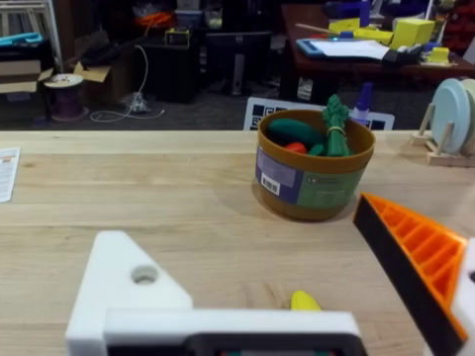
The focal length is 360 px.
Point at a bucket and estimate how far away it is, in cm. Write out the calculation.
Location: (307, 183)
Edge pixels: (257, 160), (363, 170)
Size in pixels = √((363 - 257)² + (170 - 160)²) = 106 px
Real size ≈ 12.1 cm
Depth = focal length · real size / size in pixels = 360 · 12.1 / 106 = 41.1 cm
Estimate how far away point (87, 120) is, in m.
3.00
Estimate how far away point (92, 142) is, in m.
0.63
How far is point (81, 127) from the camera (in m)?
2.90
